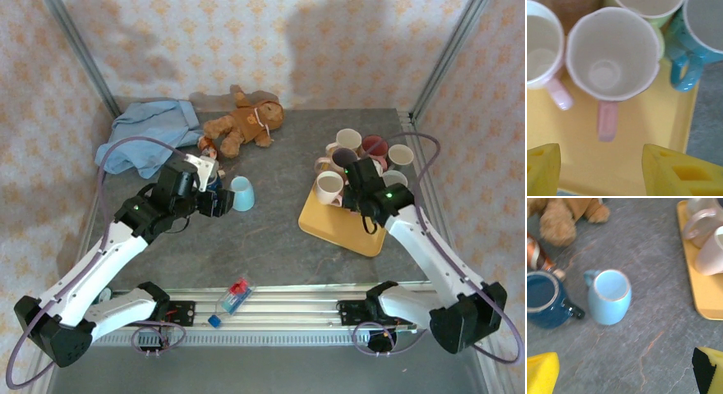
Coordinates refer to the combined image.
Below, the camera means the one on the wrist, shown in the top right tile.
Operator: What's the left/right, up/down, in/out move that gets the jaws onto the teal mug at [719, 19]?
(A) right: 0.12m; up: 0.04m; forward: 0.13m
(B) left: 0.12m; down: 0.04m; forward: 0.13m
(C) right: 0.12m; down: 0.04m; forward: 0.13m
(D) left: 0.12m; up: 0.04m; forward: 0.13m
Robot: (A)
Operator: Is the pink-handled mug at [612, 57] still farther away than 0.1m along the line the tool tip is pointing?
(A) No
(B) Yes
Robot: (B)
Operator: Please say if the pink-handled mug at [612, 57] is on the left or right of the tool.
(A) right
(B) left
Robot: (A)
